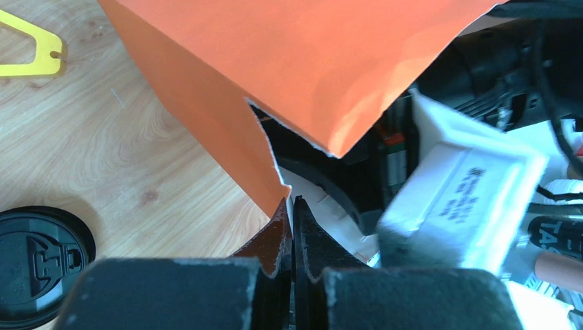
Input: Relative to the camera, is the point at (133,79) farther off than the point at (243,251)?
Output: Yes.
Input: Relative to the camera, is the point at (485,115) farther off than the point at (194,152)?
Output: No.
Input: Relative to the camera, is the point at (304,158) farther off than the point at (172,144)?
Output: No.
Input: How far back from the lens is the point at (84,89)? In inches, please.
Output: 11.2
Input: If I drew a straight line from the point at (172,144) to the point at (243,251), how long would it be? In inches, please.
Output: 10.8
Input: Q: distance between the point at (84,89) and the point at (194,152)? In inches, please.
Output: 4.7
